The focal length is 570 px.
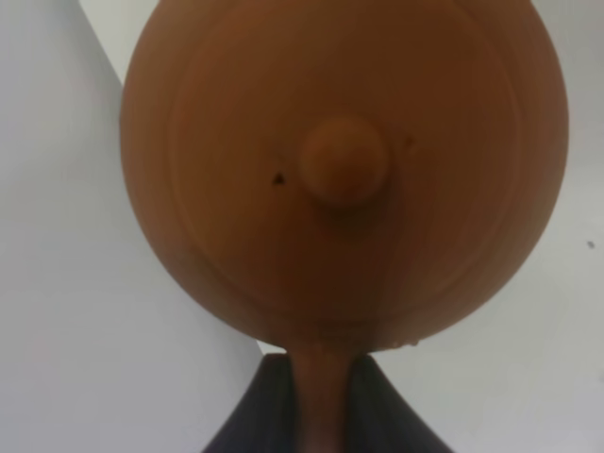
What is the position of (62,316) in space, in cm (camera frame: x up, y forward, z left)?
(-5.4, 33.7, 13.8)

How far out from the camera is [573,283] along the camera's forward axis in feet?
0.831

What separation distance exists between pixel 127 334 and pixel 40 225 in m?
0.082

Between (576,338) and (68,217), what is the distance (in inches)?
10.69

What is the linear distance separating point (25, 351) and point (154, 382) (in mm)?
77

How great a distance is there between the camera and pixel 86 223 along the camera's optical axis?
0.328 metres

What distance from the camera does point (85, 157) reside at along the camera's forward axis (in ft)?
1.062

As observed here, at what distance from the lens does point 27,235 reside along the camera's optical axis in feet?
1.055

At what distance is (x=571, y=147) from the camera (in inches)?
8.50

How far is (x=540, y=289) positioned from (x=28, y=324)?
0.278m

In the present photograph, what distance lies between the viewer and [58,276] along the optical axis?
33.0cm

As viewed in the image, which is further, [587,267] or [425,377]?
[425,377]

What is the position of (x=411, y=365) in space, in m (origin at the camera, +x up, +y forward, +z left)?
(-0.082, 0.331, -0.064)

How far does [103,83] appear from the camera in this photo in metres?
0.317

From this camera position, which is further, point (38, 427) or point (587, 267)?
point (38, 427)

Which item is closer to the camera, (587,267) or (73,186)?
(587,267)

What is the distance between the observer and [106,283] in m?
0.337

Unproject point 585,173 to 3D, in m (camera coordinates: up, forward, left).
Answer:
(0.019, 0.220, -0.108)

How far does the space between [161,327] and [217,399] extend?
2.38 inches

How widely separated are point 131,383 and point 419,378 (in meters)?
0.176

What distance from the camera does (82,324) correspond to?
341mm
